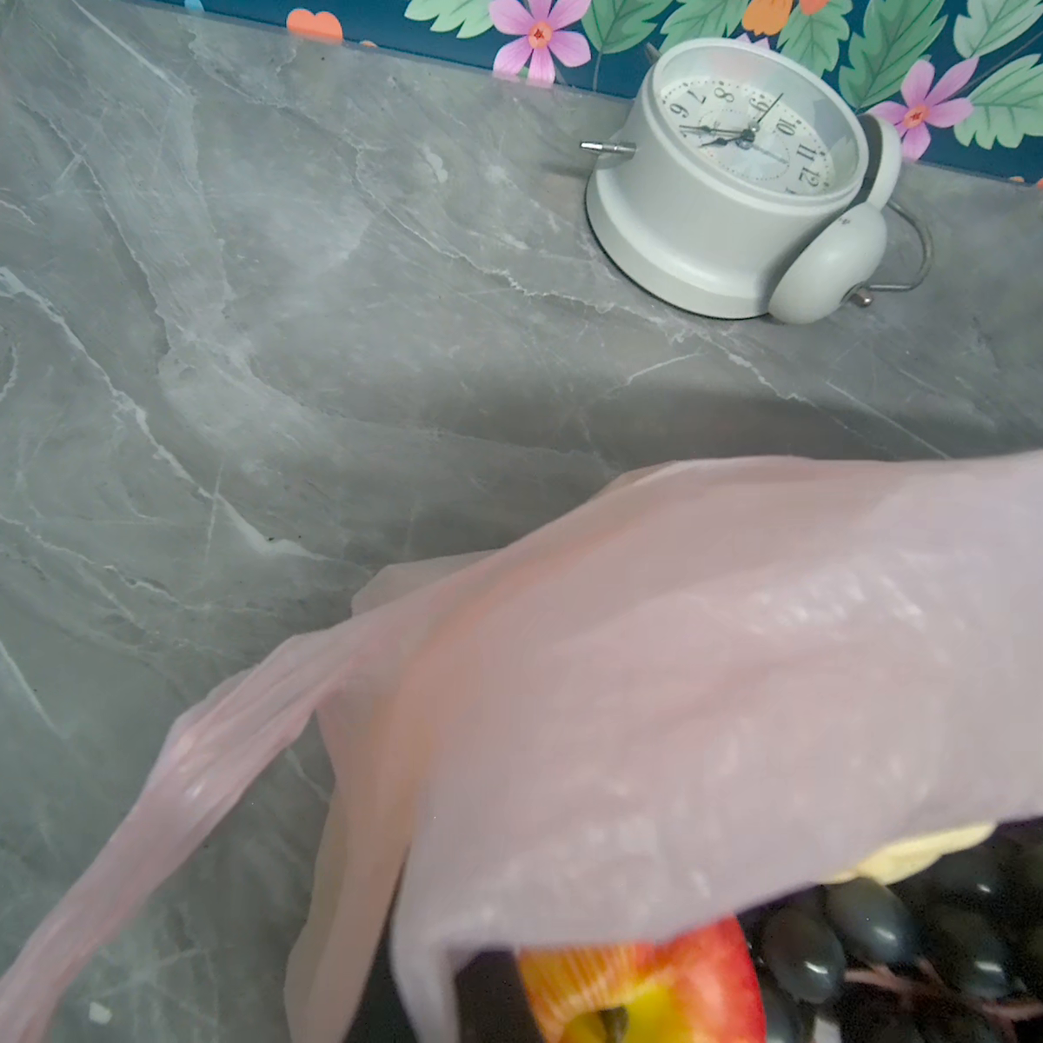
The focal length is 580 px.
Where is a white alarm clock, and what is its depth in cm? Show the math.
Location: (739, 189)
Edge pixels: (586, 189), (898, 173)
Size in the image = sqrt((898 - 586)^2 + (189 - 173)^2) = 312 px
Physical size: about 13.7 cm
Depth = focal length * physical size / size in the image = 580 * 13.7 / 312 = 25.5 cm
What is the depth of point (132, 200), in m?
0.25
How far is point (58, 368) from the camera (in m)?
0.21
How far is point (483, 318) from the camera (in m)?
0.25
